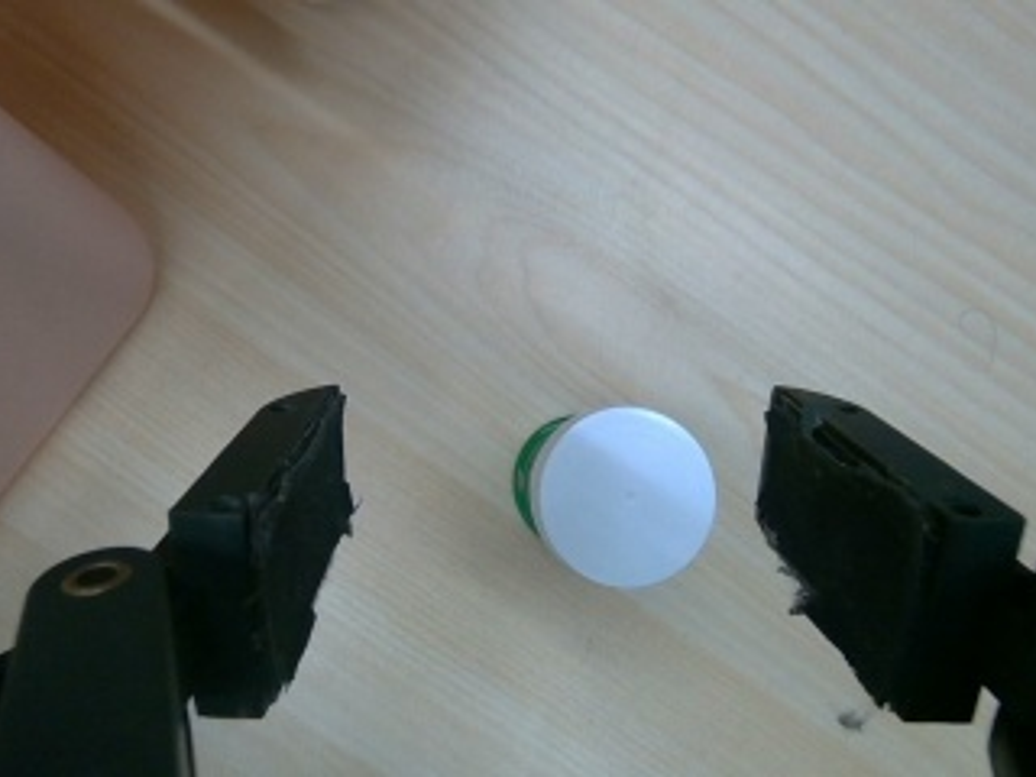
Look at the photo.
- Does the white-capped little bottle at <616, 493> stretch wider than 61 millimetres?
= No
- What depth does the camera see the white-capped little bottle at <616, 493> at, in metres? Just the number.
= 0.153
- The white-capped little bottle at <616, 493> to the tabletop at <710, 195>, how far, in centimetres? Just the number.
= 11.3
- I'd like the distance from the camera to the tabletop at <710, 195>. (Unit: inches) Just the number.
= 8.6
